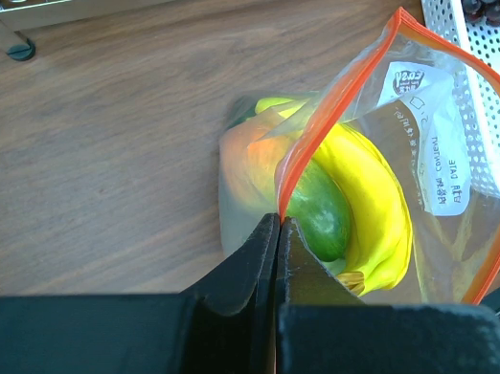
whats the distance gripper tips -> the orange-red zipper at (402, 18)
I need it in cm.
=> Distance is 11.4 cm.
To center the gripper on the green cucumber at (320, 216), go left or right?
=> The answer is right.
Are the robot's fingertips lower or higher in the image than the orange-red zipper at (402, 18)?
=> The robot's fingertips are lower in the image.
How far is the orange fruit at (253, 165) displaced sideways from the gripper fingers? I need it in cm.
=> 2.5 cm to the left to line up with the orange fruit at (253, 165).
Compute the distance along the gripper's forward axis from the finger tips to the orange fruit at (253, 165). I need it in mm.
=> It's 90 mm.
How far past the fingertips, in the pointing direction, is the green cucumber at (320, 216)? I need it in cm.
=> About 6.4 cm, forward only.
